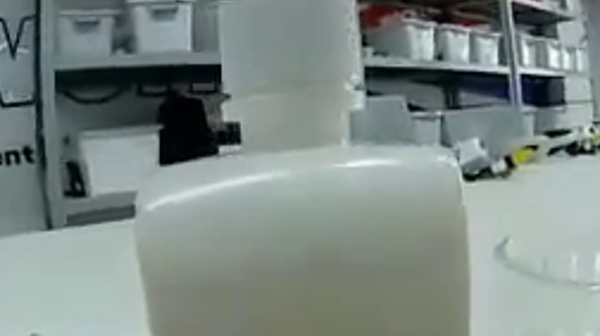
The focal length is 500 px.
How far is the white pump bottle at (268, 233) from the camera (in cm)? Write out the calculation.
True span ≈ 5.8 cm
Edges: (138, 215), (468, 263)
Span in pixels = sqrt((468 - 138)^2 + (263 - 215)^2) = 333 px
Depth = focal length * true span / span in pixels = 500 * 5.8 / 333 = 8.7 cm
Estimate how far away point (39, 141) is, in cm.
218.8
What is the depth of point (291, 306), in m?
0.079
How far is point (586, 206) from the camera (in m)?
0.606
